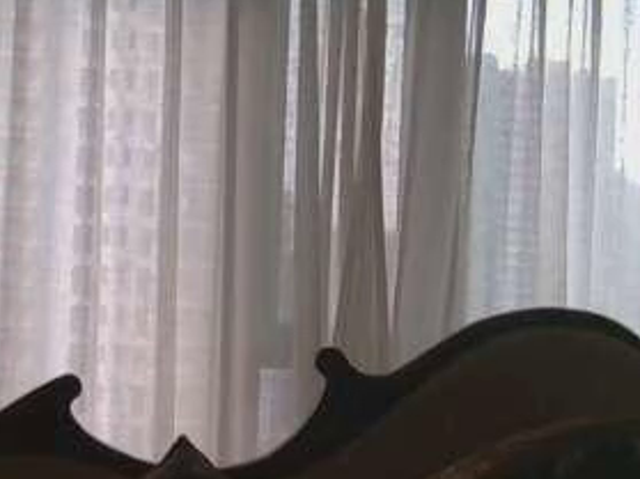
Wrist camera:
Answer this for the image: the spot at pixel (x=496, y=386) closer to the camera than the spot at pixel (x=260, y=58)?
Yep.
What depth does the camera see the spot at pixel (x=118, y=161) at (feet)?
7.8 feet.
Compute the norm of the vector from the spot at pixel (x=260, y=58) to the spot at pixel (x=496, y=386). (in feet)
3.7 feet.
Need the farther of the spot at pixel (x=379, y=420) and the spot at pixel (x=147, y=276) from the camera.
The spot at pixel (x=147, y=276).
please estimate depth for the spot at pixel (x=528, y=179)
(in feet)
9.0 feet.
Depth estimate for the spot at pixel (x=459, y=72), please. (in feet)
8.8 feet.
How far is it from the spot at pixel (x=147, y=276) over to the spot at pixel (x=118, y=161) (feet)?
1.0 feet.
